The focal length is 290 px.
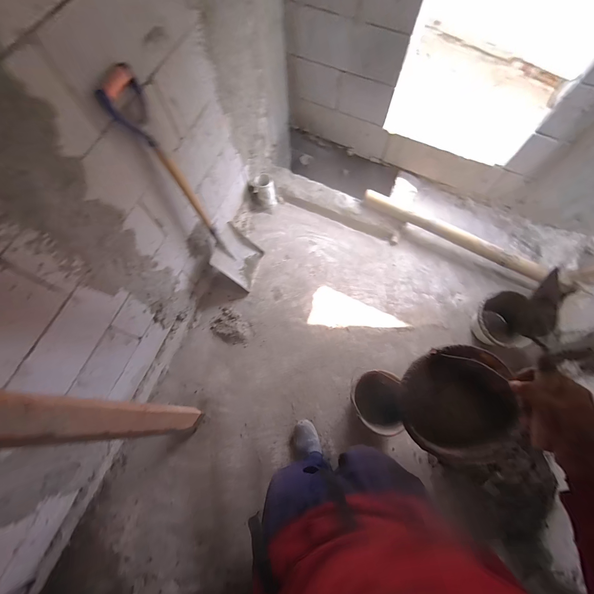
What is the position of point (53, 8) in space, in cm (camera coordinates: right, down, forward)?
(-43.2, -51.2, 51.6)

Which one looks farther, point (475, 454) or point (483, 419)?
point (483, 419)

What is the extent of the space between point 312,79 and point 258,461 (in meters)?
1.799

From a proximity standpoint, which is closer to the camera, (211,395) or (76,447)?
(76,447)

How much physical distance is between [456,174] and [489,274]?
1.800 ft

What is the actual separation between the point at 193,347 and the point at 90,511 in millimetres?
706

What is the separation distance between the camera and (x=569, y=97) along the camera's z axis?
107.3 centimetres

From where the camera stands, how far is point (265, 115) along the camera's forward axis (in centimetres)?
141.3

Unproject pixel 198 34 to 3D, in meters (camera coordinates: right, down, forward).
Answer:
(-0.293, -0.782, 0.866)

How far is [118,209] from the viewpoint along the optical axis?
80.9 cm

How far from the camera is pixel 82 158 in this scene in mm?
659

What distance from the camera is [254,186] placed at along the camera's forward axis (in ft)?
4.984

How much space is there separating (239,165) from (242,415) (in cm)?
112.4

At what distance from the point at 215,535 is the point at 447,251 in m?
1.591

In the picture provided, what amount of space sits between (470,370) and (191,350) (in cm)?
111.6

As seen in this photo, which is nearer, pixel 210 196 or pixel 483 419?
pixel 483 419

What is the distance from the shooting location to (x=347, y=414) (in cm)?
124.5

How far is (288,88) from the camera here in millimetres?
1547

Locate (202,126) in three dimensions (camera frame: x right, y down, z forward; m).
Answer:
(-0.334, -0.600, 1.026)

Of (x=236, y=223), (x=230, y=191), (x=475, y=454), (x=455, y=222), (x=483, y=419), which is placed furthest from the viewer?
(x=455, y=222)

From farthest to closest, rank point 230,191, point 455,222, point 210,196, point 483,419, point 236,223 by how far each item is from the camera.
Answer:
point 455,222
point 236,223
point 230,191
point 210,196
point 483,419

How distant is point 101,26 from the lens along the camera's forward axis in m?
0.591

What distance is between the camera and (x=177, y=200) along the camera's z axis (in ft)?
3.312
